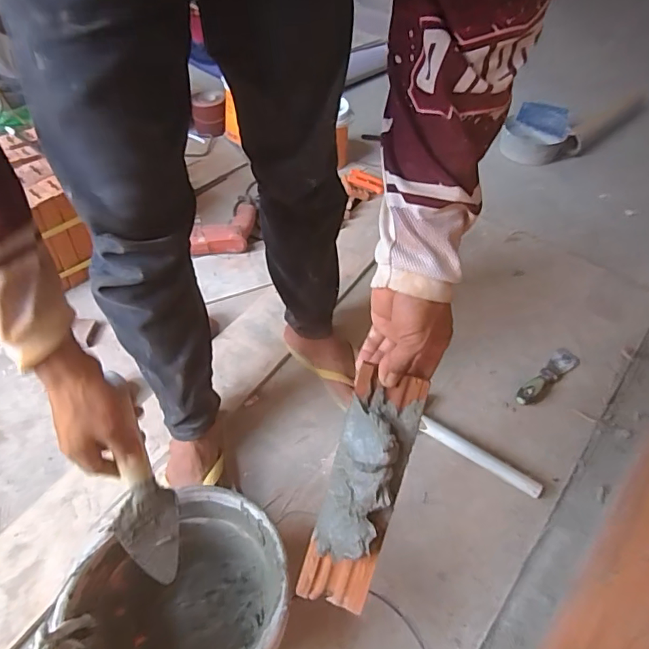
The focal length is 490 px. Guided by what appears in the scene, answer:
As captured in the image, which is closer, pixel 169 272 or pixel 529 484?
pixel 169 272

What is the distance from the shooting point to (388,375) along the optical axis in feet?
1.44

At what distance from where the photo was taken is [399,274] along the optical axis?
404mm

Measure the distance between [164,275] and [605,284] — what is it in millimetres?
1003

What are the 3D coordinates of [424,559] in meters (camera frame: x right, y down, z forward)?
(0.150, 0.354, 0.731)

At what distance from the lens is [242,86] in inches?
22.93

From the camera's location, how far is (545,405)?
913 millimetres

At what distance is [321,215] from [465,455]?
1.533ft

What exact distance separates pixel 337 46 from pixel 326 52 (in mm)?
15

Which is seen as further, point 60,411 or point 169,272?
point 169,272

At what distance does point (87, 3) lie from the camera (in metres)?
0.43

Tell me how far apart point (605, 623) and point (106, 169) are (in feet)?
2.30

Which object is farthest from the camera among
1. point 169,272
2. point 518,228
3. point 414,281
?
point 518,228

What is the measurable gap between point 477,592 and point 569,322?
0.61m

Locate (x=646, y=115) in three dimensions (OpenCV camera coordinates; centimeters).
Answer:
(102.0, -66.0, 153.8)

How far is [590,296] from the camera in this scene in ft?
3.61

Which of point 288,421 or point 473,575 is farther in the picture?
point 288,421

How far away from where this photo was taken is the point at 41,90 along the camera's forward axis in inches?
18.79

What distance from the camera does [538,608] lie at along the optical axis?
0.70 m

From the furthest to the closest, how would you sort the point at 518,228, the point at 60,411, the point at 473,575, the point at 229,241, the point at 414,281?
the point at 518,228 > the point at 229,241 > the point at 473,575 > the point at 60,411 > the point at 414,281

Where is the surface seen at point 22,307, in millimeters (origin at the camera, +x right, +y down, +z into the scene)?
(-250, -14, 402)

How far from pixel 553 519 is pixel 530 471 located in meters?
0.08

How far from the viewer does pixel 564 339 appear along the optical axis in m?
1.02
